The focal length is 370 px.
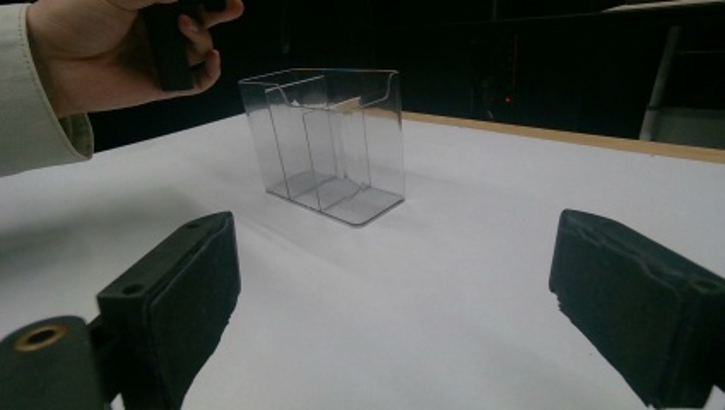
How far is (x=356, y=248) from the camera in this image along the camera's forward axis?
0.252 meters

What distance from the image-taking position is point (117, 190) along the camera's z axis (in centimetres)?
38.5

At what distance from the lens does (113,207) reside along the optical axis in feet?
1.142

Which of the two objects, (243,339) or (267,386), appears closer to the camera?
(267,386)

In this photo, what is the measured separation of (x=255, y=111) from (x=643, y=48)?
4.862 feet

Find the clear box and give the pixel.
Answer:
(330, 146)

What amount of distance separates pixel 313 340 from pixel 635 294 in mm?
144

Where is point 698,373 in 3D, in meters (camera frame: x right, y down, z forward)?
(0.055, 0.028, 0.061)

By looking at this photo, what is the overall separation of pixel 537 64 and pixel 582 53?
146 millimetres

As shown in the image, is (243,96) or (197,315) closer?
(197,315)

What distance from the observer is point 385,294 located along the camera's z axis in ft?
0.680

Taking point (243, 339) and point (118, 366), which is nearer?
point (118, 366)

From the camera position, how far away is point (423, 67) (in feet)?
4.838

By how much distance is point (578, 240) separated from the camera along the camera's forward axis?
8.4 centimetres

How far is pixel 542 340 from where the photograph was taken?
170 millimetres

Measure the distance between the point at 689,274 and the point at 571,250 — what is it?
25 mm

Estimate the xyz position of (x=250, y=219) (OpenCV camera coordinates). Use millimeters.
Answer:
(-91, 12, 303)

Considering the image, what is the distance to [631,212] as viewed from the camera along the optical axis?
258mm
